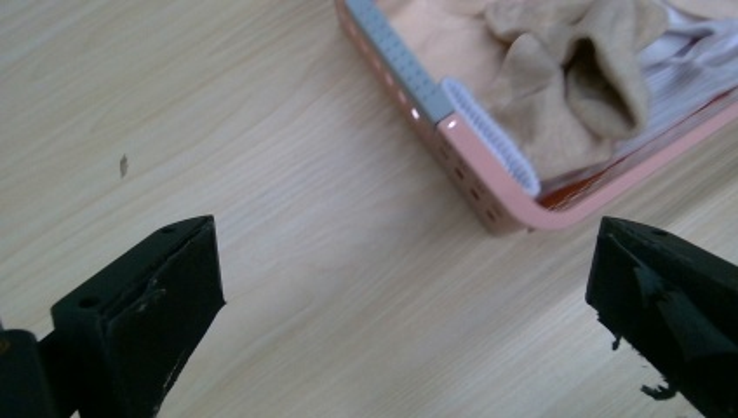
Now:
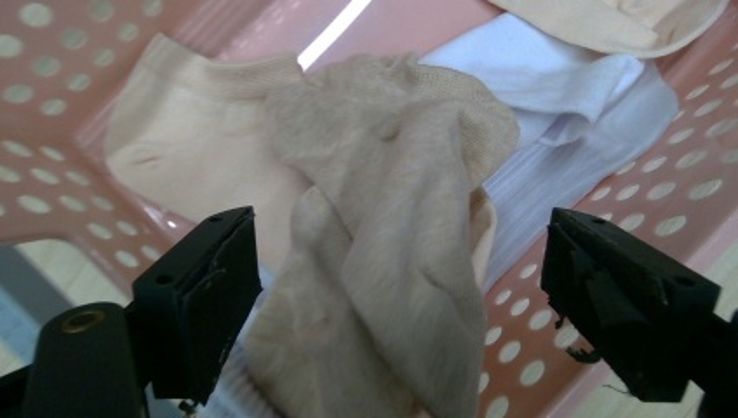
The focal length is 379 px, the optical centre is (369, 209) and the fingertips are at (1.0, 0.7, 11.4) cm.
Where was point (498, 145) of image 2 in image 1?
[654, 24]
